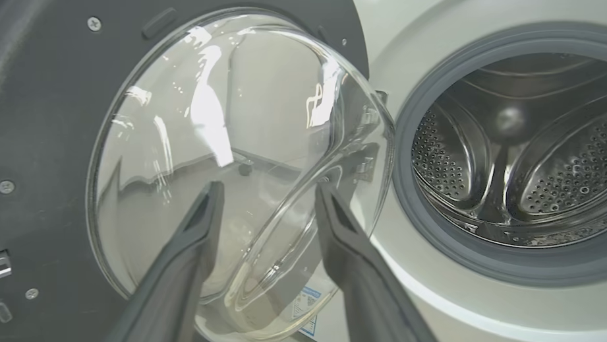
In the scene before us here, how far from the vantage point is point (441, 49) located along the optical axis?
415mm

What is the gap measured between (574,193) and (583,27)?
0.458m

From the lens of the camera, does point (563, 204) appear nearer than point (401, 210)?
No

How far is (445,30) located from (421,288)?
0.374 meters

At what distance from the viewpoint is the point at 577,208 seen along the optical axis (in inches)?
27.12

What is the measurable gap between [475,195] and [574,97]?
0.265 m

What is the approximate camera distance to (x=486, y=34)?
0.387 metres

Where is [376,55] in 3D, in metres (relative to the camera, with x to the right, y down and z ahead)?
(0.096, -0.153, 0.432)

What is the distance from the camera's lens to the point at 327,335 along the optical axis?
643 millimetres

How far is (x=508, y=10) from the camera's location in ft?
1.205

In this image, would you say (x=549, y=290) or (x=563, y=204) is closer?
(x=549, y=290)

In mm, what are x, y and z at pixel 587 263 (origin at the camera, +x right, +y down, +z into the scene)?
(339, 110, 426)

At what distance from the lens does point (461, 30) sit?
1.299ft

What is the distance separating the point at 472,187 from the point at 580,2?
0.486 m

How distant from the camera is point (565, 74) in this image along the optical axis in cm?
61.0

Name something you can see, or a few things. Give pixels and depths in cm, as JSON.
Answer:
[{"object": "steel drum", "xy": [538, 156], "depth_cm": 69.9}]

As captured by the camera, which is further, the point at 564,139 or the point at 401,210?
the point at 564,139

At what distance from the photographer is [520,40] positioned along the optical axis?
0.376 metres
